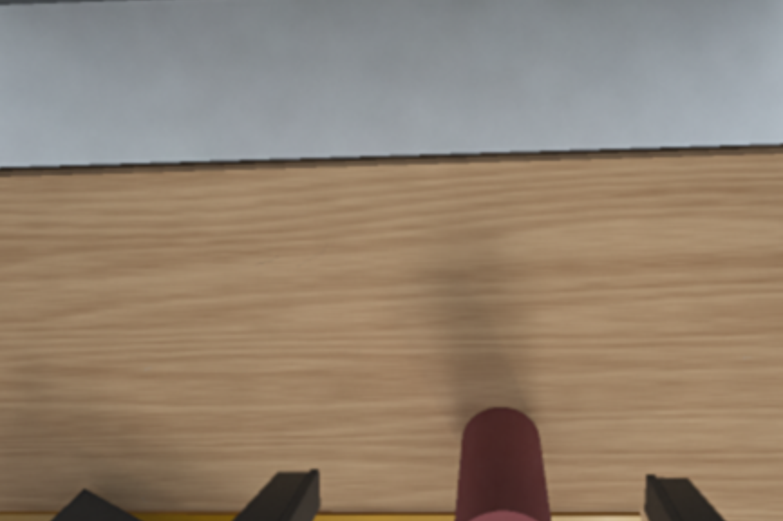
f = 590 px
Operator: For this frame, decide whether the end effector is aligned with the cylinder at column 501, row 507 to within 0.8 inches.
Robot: No.
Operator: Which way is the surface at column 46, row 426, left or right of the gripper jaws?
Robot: From what I can see, left.
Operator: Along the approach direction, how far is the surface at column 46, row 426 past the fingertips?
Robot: Close to 13 centimeters.
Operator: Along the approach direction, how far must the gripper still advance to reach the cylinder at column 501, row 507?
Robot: Approx. 6 centimeters.
